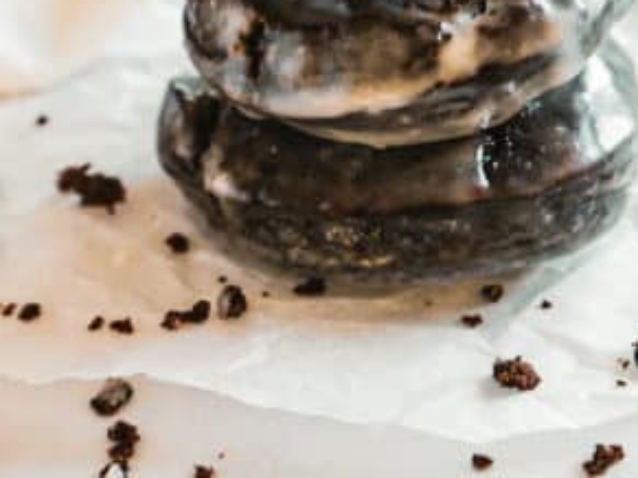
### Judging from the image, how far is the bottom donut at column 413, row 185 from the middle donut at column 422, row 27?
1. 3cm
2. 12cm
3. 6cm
1

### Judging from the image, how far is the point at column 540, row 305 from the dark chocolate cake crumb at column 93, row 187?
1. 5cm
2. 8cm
2

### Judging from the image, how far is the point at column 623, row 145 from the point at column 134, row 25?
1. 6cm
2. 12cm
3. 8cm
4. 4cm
2

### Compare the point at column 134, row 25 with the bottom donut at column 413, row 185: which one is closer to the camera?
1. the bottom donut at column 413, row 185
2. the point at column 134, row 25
1

